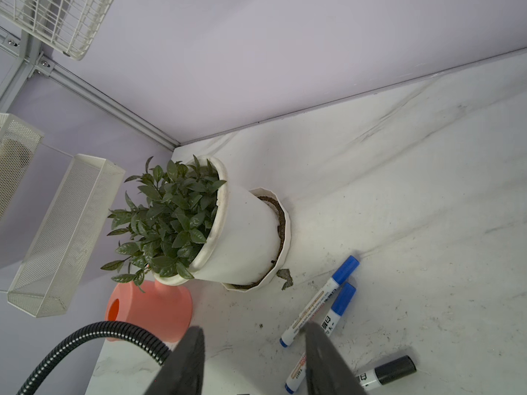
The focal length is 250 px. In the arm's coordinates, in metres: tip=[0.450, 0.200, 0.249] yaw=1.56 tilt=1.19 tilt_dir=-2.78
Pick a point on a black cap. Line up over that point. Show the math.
Black cap: at (399, 368)
Going straight down, the gripper lands at: (405, 354)
Error right in the picture ≈ -0.008 m
Error up in the picture ≈ -0.010 m
Picture right, in the arm's axes = (cos(yaw), sin(yaw)) = (cos(1.56), sin(1.56)) = (0.011, 1.000)
Picture up, in the arm's axes = (-sin(yaw), cos(yaw)) = (-1.000, 0.011)
Move = error right × picture right + error up × picture up = -0.008 × (0.011, 1.000) + (-0.010) × (-1.000, 0.011) = (0.010, -0.008) m
New position = tip + move = (0.450, 0.200) + (0.010, -0.008) = (0.460, 0.192) m
Distance to move = √(0.010² + (-0.008)²) = 0.013 m
Already lined up (within 0.02 m)? 0.013 < 0.02, so yes
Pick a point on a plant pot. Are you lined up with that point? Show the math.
Plant pot: at (238, 253)
Going straight down, the gripper lands at: (405, 354)
Error right in the picture ≈ -0.139 m
Error up in the picture ≈ 0.106 m
Picture right, in the arm's axes = (cos(yaw), sin(yaw)) = (cos(1.56), sin(1.56)) = (0.011, 1.000)
Picture up, in the arm's axes = (-sin(yaw), cos(yaw)) = (-1.000, 0.011)
Move = error right × picture right + error up × picture up = -0.139 × (0.011, 1.000) + 0.106 × (-1.000, 0.011) = (-0.108, -0.138) m
New position = tip + move = (0.450, 0.200) + (-0.108, -0.138) = (0.342, 0.062) m
Distance to move = √((-0.108)² + (-0.138)²) = 0.175 m
Lined up (within 0.02 m)? 0.175 ≥ 0.02, so no
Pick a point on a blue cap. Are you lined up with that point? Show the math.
Blue cap: at (347, 293)
Going straight down, the gripper lands at: (405, 354)
Error right in the picture ≈ -0.042 m
Error up in the picture ≈ 0.058 m
Picture right, in the arm's axes = (cos(yaw), sin(yaw)) = (cos(1.56), sin(1.56)) = (0.011, 1.000)
Picture up, in the arm's axes = (-sin(yaw), cos(yaw)) = (-1.000, 0.011)
Move = error right × picture right + error up × picture up = -0.042 × (0.011, 1.000) + 0.058 × (-1.000, 0.011) = (-0.058, -0.041) m
New position = tip + move = (0.450, 0.200) + (-0.058, -0.041) = (0.392, 0.159) m
Distance to move = √((-0.058)² + (-0.041)²) = 0.071 m
Lined up (within 0.02 m)? 0.071 ≥ 0.02, so no
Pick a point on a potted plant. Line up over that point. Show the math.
Potted plant: at (202, 231)
Going straight down, the gripper lands at: (405, 354)
Error right in the picture ≈ -0.147 m
Error up in the picture ≈ 0.117 m
Picture right, in the arm's axes = (cos(yaw), sin(yaw)) = (cos(1.56), sin(1.56)) = (0.011, 1.000)
Picture up, in the arm's axes = (-sin(yaw), cos(yaw)) = (-1.000, 0.011)
Move = error right × picture right + error up × picture up = -0.147 × (0.011, 1.000) + 0.117 × (-1.000, 0.011) = (-0.119, -0.146) m
New position = tip + move = (0.450, 0.200) + (-0.119, -0.146) = (0.331, 0.054) m
Distance to move = √((-0.119)² + (-0.146)²) = 0.188 m
Already lined up (within 0.02 m)? 0.188 ≥ 0.02, so no
